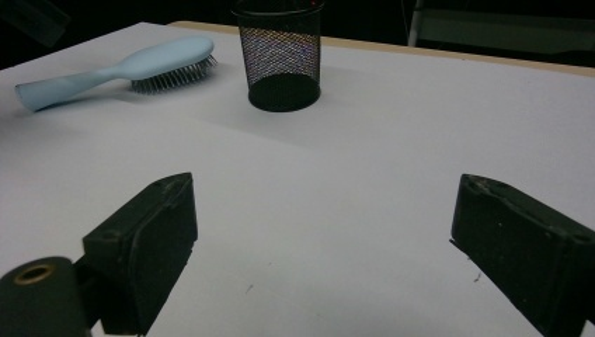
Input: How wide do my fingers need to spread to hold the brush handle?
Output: 1.0 in
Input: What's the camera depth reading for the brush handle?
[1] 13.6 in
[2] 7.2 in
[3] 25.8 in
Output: 1
